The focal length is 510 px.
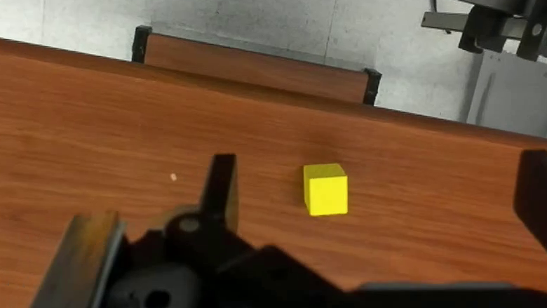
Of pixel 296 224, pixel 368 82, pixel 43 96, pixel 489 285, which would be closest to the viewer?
pixel 489 285

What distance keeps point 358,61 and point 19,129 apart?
2.978ft

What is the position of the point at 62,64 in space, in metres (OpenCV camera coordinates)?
(-0.153, -0.066, 0.375)

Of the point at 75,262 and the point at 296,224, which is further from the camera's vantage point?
the point at 296,224

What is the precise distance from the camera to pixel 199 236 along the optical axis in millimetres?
112

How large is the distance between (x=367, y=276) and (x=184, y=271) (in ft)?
1.218

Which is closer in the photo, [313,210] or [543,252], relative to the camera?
[313,210]

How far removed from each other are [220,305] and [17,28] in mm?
1178

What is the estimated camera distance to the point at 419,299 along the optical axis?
0.095 m

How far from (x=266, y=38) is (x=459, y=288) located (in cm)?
109.5

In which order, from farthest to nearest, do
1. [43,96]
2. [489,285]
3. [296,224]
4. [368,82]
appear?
1. [368,82]
2. [296,224]
3. [43,96]
4. [489,285]

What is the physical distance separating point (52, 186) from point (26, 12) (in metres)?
0.841

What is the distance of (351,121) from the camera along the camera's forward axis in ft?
1.347

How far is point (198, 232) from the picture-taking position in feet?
0.373

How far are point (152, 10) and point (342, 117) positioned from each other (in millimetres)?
822

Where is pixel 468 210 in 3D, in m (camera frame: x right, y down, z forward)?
(0.169, 0.048, 0.445)

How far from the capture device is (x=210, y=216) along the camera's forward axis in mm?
122

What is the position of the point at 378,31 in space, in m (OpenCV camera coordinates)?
(0.242, -0.284, 1.165)

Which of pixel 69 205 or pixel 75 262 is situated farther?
pixel 69 205

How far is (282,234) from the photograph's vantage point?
0.436m

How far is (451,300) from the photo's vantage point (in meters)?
0.094

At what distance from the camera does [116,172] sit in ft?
1.325

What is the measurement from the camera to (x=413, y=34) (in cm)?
117.2
